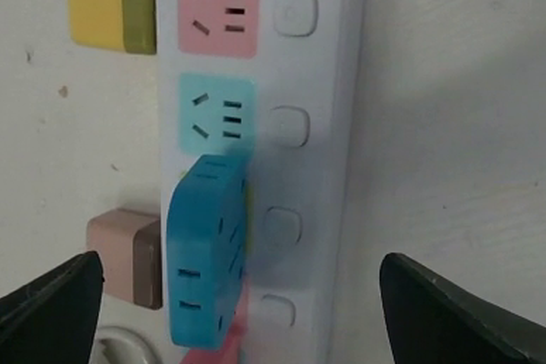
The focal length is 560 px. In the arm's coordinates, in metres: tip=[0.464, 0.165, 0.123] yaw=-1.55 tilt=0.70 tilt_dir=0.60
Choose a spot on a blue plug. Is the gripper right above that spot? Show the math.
Blue plug: pixel (208, 241)
Where the gripper would land: (327, 190)
Offset right in the image: about -0.025 m
Offset up in the image: about -0.006 m
Image right, in the arm's axes = (cos(yaw), sin(yaw)) = (cos(-1.55), sin(-1.55)) = (0.021, -1.000)
Image up, in the arm's axes = (-sin(yaw), cos(yaw)) = (1.000, 0.021)
Move = offset right * image right + offset up * image up = -0.025 * (0.021, -1.000) + (-0.006) * (1.000, 0.021) = (-0.007, 0.025) m
New position = tip + move = (0.464, 0.165) + (-0.007, 0.025) = (0.457, 0.190) m
Length of the move = sqrt((-0.007)^2 + 0.025^2) = 0.026 m
Lined up (within 0.02 m)? 0.026 >= 0.02, so no
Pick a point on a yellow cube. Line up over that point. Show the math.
Yellow cube: pixel (109, 2)
Where the gripper would land: (327, 190)
Offset right in the image: about -0.094 m
Offset up in the image: about 0.072 m
Image right, in the arm's axes = (cos(yaw), sin(yaw)) = (cos(-1.55), sin(-1.55)) = (0.021, -1.000)
Image up, in the arm's axes = (-sin(yaw), cos(yaw)) = (1.000, 0.021)
Move = offset right * image right + offset up * image up = -0.094 * (0.021, -1.000) + 0.072 * (1.000, 0.021) = (0.070, 0.096) m
New position = tip + move = (0.464, 0.165) + (0.070, 0.096) = (0.534, 0.261) m
Length of the move = sqrt(0.070^2 + 0.096^2) = 0.119 m
Lined up to begin with (within 0.02 m)? 0.119 >= 0.02, so no
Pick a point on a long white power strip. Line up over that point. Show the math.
Long white power strip: pixel (336, 65)
Where the gripper would land: (327, 190)
Offset right in the image: about 0.002 m
Offset up in the image: about 0.048 m
Image right, in the arm's axes = (cos(yaw), sin(yaw)) = (cos(-1.55), sin(-1.55)) = (0.021, -1.000)
Image up, in the arm's axes = (-sin(yaw), cos(yaw)) = (1.000, 0.021)
Move = offset right * image right + offset up * image up = 0.002 * (0.021, -1.000) + 0.048 * (1.000, 0.021) = (0.048, -0.001) m
New position = tip + move = (0.464, 0.165) + (0.048, -0.001) = (0.512, 0.164) m
Length of the move = sqrt(0.048^2 + (-0.001)^2) = 0.048 m
Lined up to begin with (within 0.02 m)? 0.048 >= 0.02, so no
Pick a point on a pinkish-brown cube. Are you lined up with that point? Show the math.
Pinkish-brown cube: pixel (124, 256)
Where the gripper would land: (327, 190)
Offset right in the image: about -0.105 m
Offset up in the image: about -0.049 m
Image right, in the arm's axes = (cos(yaw), sin(yaw)) = (cos(-1.55), sin(-1.55)) = (0.021, -1.000)
Image up, in the arm's axes = (-sin(yaw), cos(yaw)) = (1.000, 0.021)
Move = offset right * image right + offset up * image up = -0.105 * (0.021, -1.000) + (-0.049) * (1.000, 0.021) = (-0.051, 0.104) m
New position = tip + move = (0.464, 0.165) + (-0.051, 0.104) = (0.413, 0.269) m
Length of the move = sqrt((-0.051)^2 + 0.104^2) = 0.116 m
Lined up (within 0.02 m)? 0.116 >= 0.02, so no
